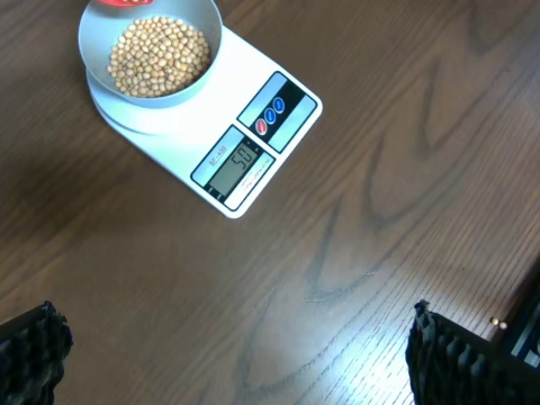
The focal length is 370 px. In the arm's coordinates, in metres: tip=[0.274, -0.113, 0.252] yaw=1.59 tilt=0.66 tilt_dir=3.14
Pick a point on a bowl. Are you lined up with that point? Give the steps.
Bowl: pixel (107, 20)
Where the gripper would land if lowered vertically: (233, 293)
Error right in the picture ≈ -0.117 m
Error up in the picture ≈ 0.236 m
Picture right, in the arm's axes = (cos(yaw), sin(yaw)) = (cos(1.59), sin(1.59)) = (-0.019, 1.000)
Picture up, in the arm's axes = (-sin(yaw), cos(yaw)) = (-1.000, -0.019)
Move = error right × picture right + error up × picture up = -0.117 × (-0.019, 1.000) + 0.236 × (-1.000, -0.019) = (-0.234, -0.121) m
New position = tip + move = (0.274, -0.113) + (-0.234, -0.121) = (0.040, -0.234) m
Length of the move = √((-0.234)² + (-0.121)²) = 0.263 m
Lined up (within 0.02 m)? 0.263 ≥ 0.02, so no
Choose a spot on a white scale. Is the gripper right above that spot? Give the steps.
White scale: pixel (222, 140)
Where the gripper would land if lowered vertically: (233, 293)
Error right in the picture ≈ -0.014 m
Error up in the picture ≈ 0.145 m
Picture right, in the arm's axes = (cos(yaw), sin(yaw)) = (cos(1.59), sin(1.59)) = (-0.019, 1.000)
Picture up, in the arm's axes = (-sin(yaw), cos(yaw)) = (-1.000, -0.019)
Move = error right × picture right + error up × picture up = -0.014 × (-0.019, 1.000) + 0.145 × (-1.000, -0.019) = (-0.145, -0.017) m
New position = tip + move = (0.274, -0.113) + (-0.145, -0.017) = (0.129, -0.130) m
Length of the move = √((-0.145)² + (-0.017)²) = 0.146 m
Lined up (within 0.02 m)? 0.146 ≥ 0.02, so no
